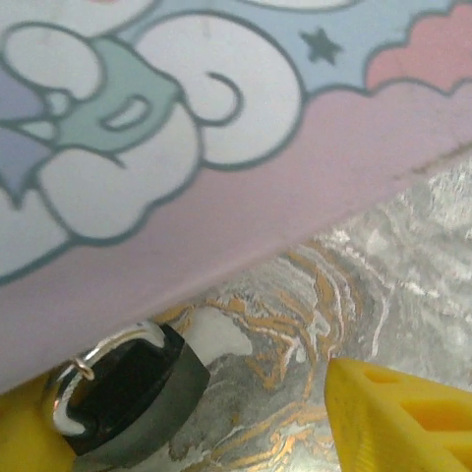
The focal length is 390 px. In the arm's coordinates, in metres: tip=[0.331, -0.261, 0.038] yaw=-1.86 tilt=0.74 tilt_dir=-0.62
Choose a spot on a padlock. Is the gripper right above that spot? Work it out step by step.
Padlock: at (119, 398)
Spot straight below the gripper: (197, 379)
Offset right in the image ≈ -0.019 m
Offset up in the image ≈ -0.003 m
Image right, in the arm's axes = (cos(yaw), sin(yaw)) = (cos(-1.86), sin(-1.86)) = (-0.285, -0.958)
Image up, in the arm's axes = (-sin(yaw), cos(yaw)) = (0.958, -0.285)
Move = offset right · image right + offset up · image up = -0.019 · (-0.285, -0.958) + (-0.003) · (0.958, -0.285) = (0.003, 0.019) m
New position = tip + move = (0.331, -0.261) + (0.003, 0.019) = (0.334, -0.242) m
Distance to move = √(0.003² + 0.019²) = 0.019 m
Lined up (within 0.02 m)? 0.019 < 0.02, so yes
